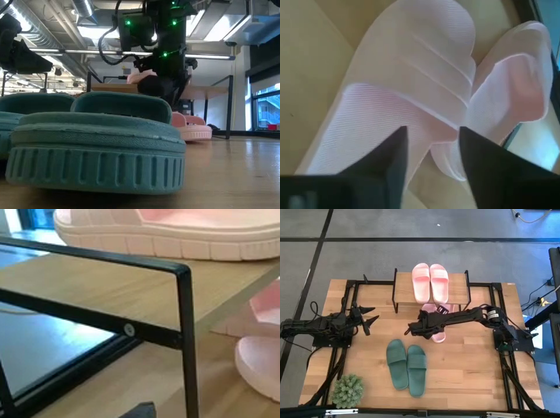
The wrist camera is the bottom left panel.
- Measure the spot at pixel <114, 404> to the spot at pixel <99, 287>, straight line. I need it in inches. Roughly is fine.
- About 7 inches.
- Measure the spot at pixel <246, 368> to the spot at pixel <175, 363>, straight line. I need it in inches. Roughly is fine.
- About 4 inches.
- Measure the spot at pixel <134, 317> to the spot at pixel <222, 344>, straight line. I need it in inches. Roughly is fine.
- About 11 inches.
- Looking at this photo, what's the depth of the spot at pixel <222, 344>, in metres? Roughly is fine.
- It's 0.48 metres away.
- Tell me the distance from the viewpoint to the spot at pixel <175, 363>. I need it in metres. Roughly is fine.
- Close to 0.45 metres.
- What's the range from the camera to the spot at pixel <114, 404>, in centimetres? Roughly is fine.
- I'd say 39 centimetres.
